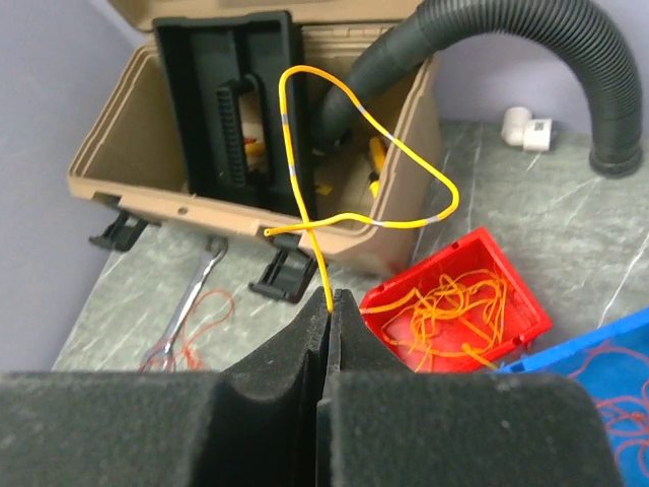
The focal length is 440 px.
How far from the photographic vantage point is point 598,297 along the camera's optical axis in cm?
44.5

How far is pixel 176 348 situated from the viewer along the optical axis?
637mm

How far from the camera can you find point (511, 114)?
52.9cm

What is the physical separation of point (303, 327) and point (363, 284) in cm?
45.9

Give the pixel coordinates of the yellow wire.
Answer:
(419, 168)

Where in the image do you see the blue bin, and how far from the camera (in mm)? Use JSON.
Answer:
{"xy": [621, 334], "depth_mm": 337}

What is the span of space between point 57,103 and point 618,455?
2.757 feet

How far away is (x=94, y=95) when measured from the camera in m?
0.728

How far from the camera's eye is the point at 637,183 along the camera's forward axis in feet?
1.544

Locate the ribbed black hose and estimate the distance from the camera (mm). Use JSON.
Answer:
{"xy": [586, 45], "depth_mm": 352}

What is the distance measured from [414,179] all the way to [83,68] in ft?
1.846

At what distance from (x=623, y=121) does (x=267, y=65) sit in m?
0.395

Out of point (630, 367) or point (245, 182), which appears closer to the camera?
point (630, 367)

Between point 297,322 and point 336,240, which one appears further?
point 336,240

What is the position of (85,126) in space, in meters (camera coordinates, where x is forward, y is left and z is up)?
(0.725, 0.383, 0.189)

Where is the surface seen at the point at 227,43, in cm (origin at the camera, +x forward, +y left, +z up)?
(54.8, 11.9, 24.8)

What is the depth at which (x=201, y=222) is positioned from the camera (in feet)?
1.551

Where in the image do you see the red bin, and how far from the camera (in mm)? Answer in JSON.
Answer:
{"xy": [520, 303], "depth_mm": 429}

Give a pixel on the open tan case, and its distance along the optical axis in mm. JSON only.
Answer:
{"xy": [115, 168], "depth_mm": 630}

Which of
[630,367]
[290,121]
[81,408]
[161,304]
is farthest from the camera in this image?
[161,304]

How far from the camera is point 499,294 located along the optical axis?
1.557ft

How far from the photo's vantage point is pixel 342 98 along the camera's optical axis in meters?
0.492
